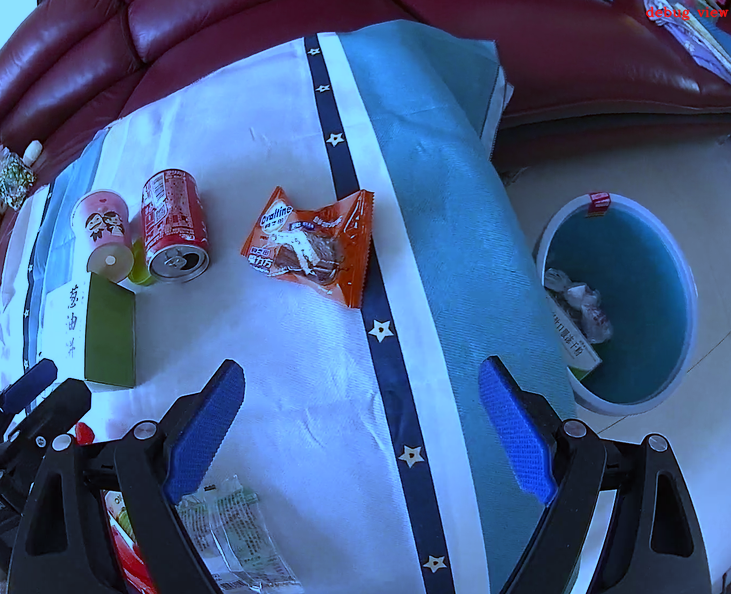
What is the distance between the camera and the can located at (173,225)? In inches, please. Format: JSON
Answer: {"result_in": 9}
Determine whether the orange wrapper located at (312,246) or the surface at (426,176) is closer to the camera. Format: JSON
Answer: {"result": "orange wrapper located at (312,246)"}
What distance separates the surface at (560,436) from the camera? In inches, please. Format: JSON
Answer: {"result_in": 3}
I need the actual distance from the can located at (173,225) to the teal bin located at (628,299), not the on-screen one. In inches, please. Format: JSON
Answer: {"result_in": 22}
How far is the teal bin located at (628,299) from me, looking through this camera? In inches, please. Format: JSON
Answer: {"result_in": 14}
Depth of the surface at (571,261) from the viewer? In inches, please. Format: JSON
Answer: {"result_in": 16}
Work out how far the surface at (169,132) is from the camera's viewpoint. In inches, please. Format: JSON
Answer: {"result_in": 13}
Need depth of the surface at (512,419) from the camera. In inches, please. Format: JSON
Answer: {"result_in": 3}
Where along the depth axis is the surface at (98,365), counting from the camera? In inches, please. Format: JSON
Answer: {"result_in": 8}
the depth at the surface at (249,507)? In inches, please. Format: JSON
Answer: {"result_in": 8}
